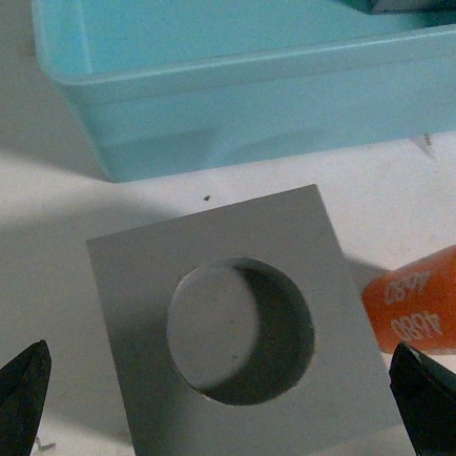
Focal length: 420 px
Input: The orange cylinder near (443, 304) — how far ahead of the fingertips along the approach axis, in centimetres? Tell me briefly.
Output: 5.1 centimetres from the fingertips.
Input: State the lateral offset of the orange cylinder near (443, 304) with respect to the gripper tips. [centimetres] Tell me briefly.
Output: Should be 9.4 centimetres right.
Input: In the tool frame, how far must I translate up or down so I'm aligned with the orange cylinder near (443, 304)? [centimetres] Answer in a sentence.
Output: You'd move 2.5 centimetres down.
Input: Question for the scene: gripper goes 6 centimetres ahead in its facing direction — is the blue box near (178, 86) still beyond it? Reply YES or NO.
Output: YES
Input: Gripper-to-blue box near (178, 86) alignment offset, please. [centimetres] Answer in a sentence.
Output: It needs 0.7 centimetres left and 4.7 centimetres up.
